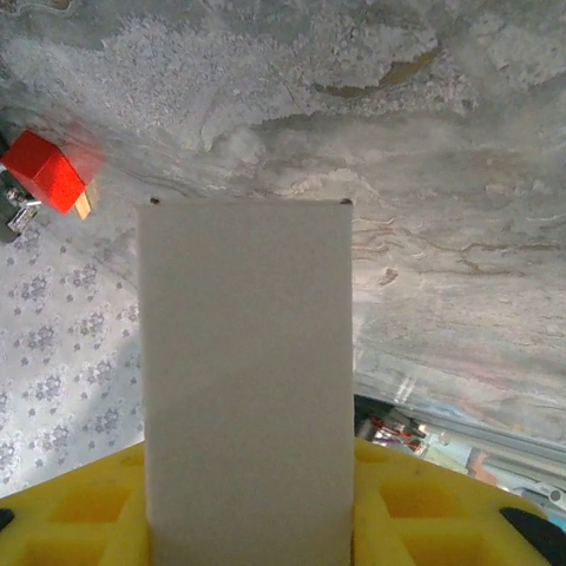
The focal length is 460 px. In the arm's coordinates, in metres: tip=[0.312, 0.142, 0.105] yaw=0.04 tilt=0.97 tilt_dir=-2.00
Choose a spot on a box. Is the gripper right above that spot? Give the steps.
Box: pixel (245, 377)
Where the gripper would land: (453, 122)
Gap right in the image ≈ -0.009 m
Gap up in the image ≈ 0.034 m, ignoring height (the point only appears below the landing spot because of the viewpoint)
Image right, in the arm's axes = (cos(yaw), sin(yaw)) = (cos(0.04), sin(0.04)) = (0.999, 0.040)
Image up, in the arm's axes = (-sin(yaw), cos(yaw)) = (-0.040, 0.999)
Move = gap right * image right + gap up * image up = -0.009 * (0.999, 0.040) + 0.034 * (-0.040, 0.999) = (-0.010, 0.034) m
Goal = tip + move = (0.312, 0.142) + (-0.010, 0.034) = (0.302, 0.176) m
Length of the move = sqrt((-0.010)^2 + 0.034^2) = 0.035 m
Lined up (within 0.02 m)? 0.035 >= 0.02, so no
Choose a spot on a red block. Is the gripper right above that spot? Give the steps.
Red block: pixel (47, 173)
Where the gripper would land: (453, 122)
Gap right in the image ≈ -0.219 m
Gap up in the image ≈ -0.184 m
Image right, in the arm's axes = (cos(yaw), sin(yaw)) = (cos(0.04), sin(0.04)) = (0.999, 0.040)
Image up, in the arm's axes = (-sin(yaw), cos(yaw)) = (-0.040, 0.999)
Move = gap right * image right + gap up * image up = -0.219 * (0.999, 0.040) + (-0.184) * (-0.040, 0.999) = (-0.211, -0.193) m
Goal = tip + move = (0.312, 0.142) + (-0.211, -0.193) = (0.101, -0.051) m
Length of the move = sqrt((-0.211)^2 + (-0.193)^2) = 0.286 m
Lined up (within 0.02 m)? 0.286 >= 0.02, so no
